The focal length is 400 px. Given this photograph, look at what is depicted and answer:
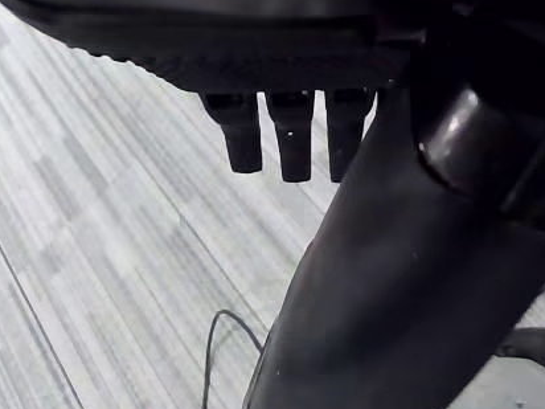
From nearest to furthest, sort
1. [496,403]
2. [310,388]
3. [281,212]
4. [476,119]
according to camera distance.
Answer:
[476,119] < [310,388] < [496,403] < [281,212]

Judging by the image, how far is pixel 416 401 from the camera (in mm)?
80

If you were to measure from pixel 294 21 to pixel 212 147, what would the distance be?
30.52 inches

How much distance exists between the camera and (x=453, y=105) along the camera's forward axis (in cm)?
4.9

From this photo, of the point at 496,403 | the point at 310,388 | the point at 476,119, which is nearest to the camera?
the point at 476,119

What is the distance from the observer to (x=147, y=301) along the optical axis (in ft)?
2.642

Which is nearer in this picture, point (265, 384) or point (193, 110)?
point (265, 384)

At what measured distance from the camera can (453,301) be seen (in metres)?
0.059

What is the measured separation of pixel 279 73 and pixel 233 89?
0.054 ft

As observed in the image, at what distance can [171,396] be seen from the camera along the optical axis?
2.490 ft

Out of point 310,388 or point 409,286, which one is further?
point 310,388

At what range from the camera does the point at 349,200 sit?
75 mm

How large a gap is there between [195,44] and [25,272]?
3.261ft

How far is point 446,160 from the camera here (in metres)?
0.050

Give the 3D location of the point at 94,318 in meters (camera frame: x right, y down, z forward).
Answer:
(-0.324, 0.210, 0.841)

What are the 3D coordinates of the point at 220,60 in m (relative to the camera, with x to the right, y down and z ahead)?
(-0.009, -0.025, 0.072)

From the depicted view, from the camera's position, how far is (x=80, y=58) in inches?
38.86

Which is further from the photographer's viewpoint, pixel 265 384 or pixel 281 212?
pixel 281 212

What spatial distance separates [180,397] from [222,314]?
6.08 inches

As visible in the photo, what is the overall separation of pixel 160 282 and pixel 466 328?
78.3cm

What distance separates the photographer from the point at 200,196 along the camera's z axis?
80.3 cm

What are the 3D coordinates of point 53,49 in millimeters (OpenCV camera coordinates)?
(-501, -365, 1021)

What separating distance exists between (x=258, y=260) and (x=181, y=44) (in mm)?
679
